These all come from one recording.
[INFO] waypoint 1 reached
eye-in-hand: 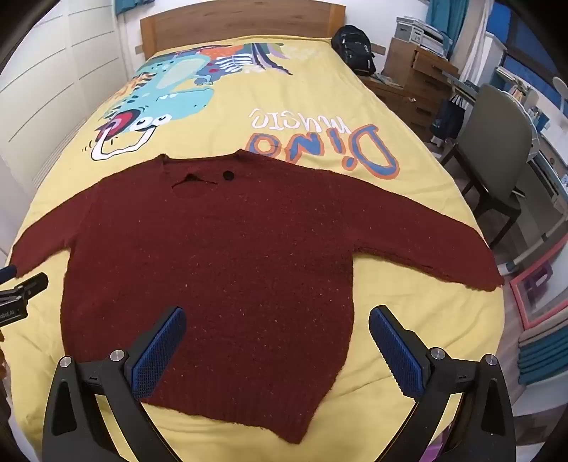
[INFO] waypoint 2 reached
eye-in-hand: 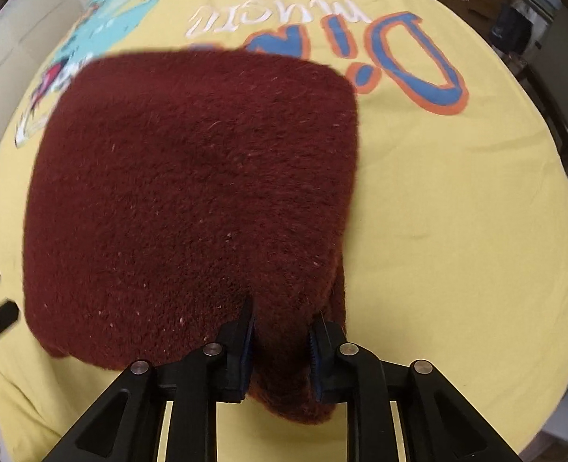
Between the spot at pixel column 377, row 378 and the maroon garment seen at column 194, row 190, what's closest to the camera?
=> The spot at pixel column 377, row 378.
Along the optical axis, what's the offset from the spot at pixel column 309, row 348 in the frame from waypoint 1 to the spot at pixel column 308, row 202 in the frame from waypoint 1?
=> 0.095 meters.
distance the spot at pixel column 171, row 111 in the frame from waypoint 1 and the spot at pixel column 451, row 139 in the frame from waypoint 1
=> 1.923 meters.
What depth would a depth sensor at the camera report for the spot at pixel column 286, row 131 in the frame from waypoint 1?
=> 0.493 meters.
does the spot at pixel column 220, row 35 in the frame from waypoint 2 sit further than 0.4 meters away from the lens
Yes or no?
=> No.
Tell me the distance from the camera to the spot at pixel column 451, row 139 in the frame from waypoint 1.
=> 1.239 meters.
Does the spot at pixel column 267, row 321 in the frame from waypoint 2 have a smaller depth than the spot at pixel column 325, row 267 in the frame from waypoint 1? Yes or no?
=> Yes.
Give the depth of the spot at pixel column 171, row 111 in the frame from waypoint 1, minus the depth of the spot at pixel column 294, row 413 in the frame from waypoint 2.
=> 0.467 meters.
